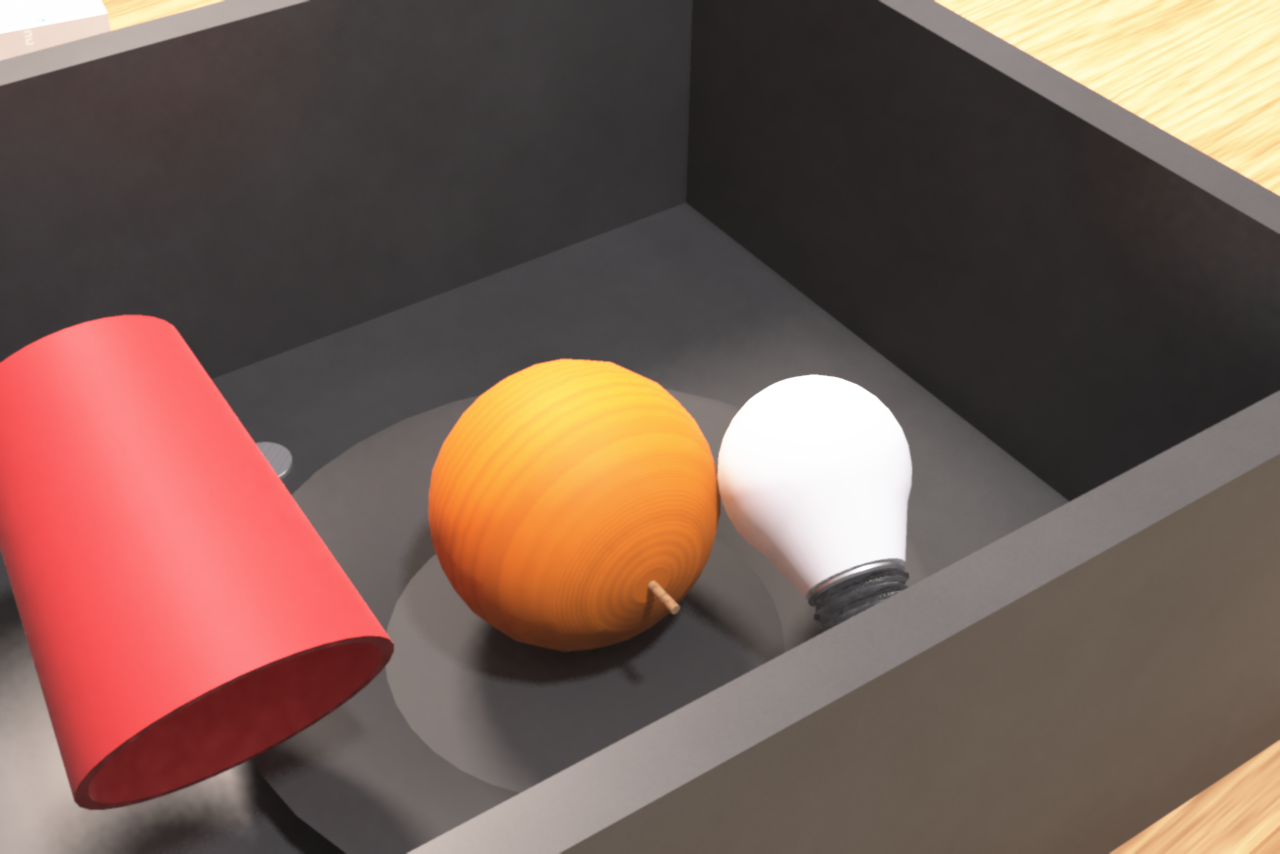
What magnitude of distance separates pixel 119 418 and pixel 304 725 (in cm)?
8.9

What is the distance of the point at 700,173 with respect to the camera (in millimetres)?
610

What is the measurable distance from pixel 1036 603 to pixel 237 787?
0.688 ft

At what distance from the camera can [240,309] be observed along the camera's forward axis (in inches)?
21.09

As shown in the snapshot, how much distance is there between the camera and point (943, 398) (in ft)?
1.76

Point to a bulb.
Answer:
(821,491)

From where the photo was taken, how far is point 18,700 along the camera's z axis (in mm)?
442

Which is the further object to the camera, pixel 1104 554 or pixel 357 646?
pixel 357 646

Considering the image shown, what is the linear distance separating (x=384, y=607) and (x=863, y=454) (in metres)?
0.14

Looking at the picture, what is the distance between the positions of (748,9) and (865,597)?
22.4 cm

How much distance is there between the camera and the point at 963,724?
32.7 cm

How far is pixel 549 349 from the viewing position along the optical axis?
1.830 ft

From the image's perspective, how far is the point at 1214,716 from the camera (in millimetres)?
403

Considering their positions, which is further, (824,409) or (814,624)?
(814,624)

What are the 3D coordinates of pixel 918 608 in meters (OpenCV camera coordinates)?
(0.050, 0.033, 0.309)

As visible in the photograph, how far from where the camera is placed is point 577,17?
1.803 ft

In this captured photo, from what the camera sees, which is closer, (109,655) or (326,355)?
(109,655)

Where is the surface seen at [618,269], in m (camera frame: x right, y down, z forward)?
(-0.007, -0.055, 0.593)
